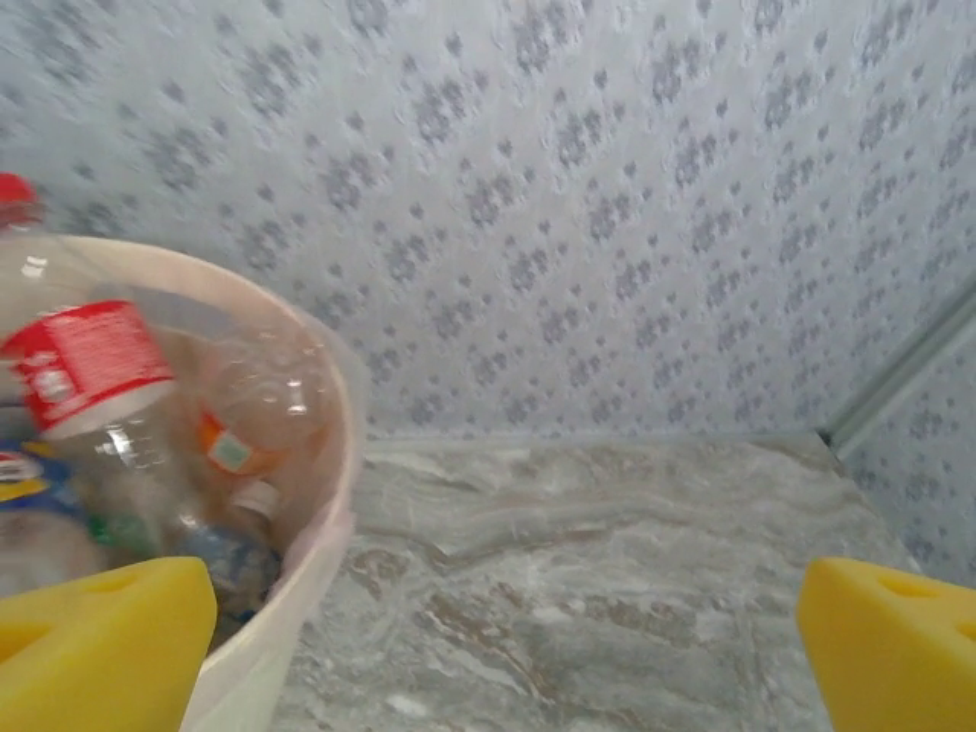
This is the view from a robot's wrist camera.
Distance from the claw tips to the red label at (x=80, y=357) is estimated at two hundred sixty-three millimetres.
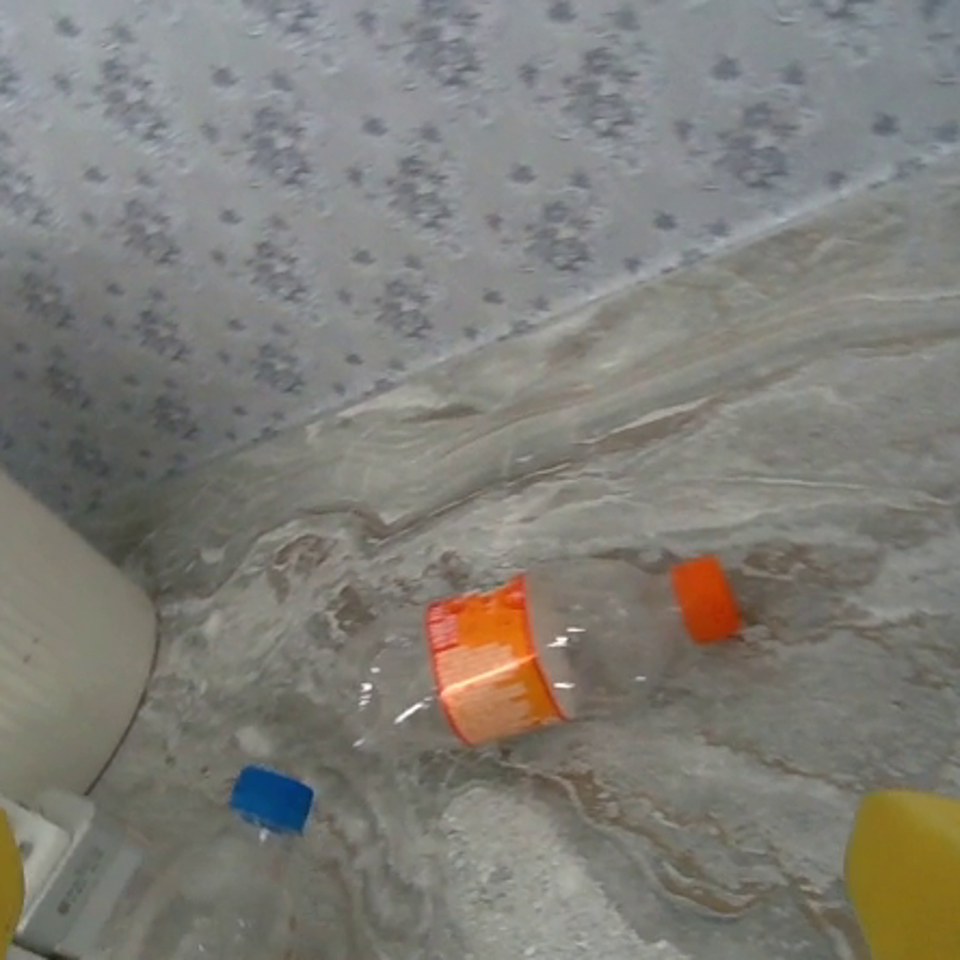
Distance from the claw tips to the orange-label bottle at (x=491, y=682) is estimated at two hundred twenty millimetres.
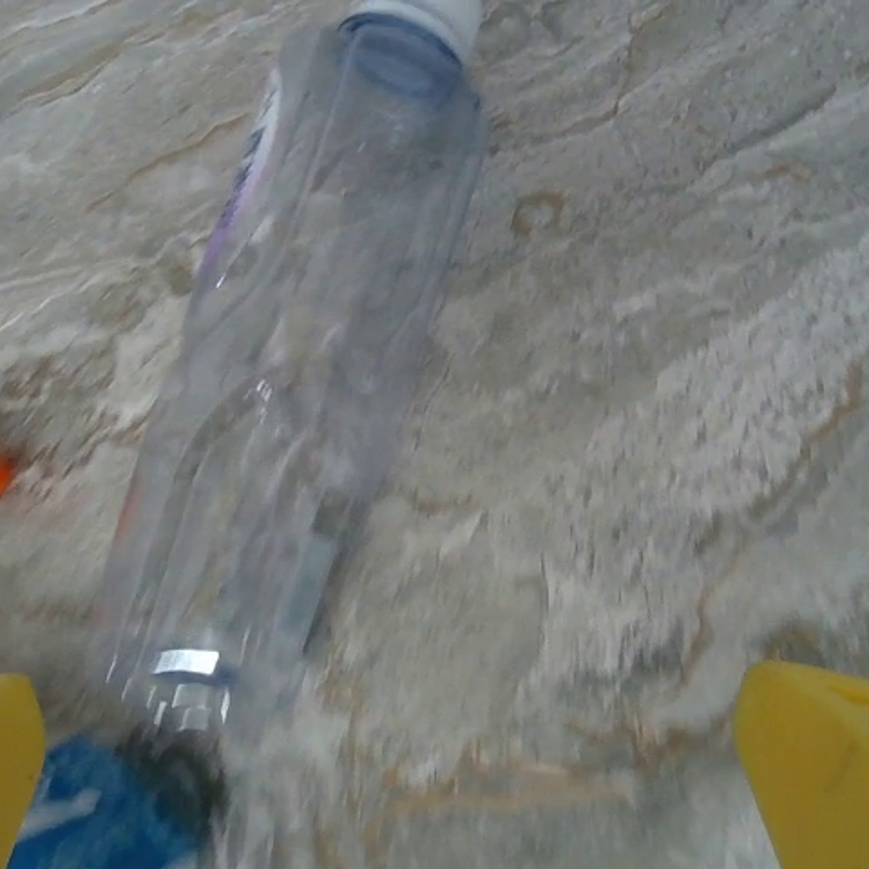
Distance from the claw tips to the white cap at (x=457, y=35) is estimated at one hundred forty-eight millimetres.
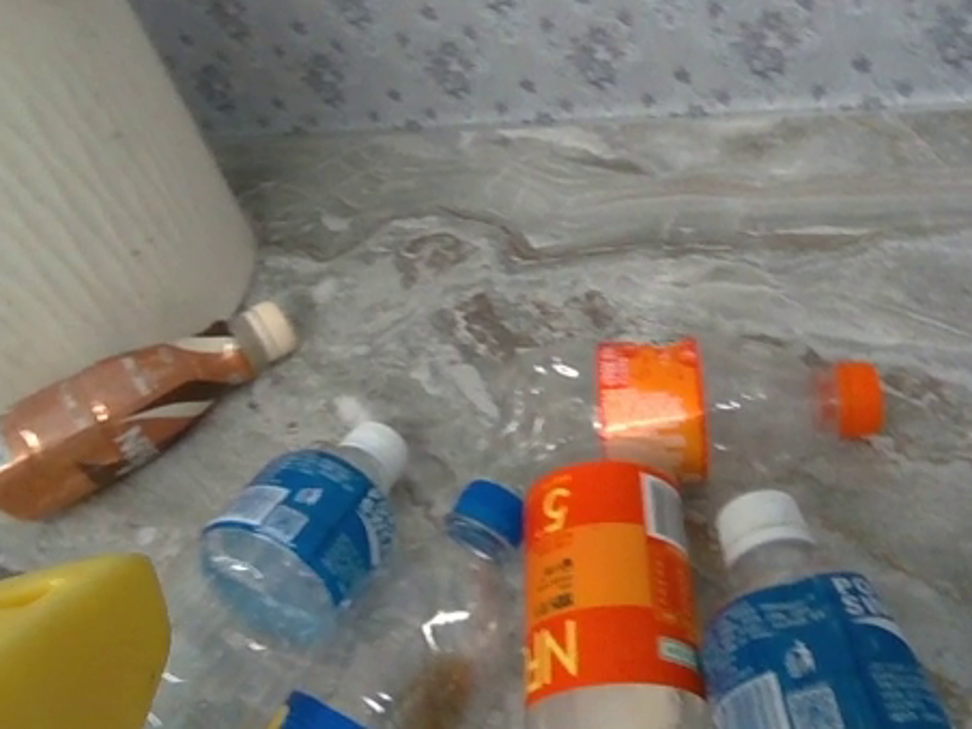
Distance from the claw tips to the bottle at (x=84, y=431) is estimated at three hundred ninety-four millimetres.
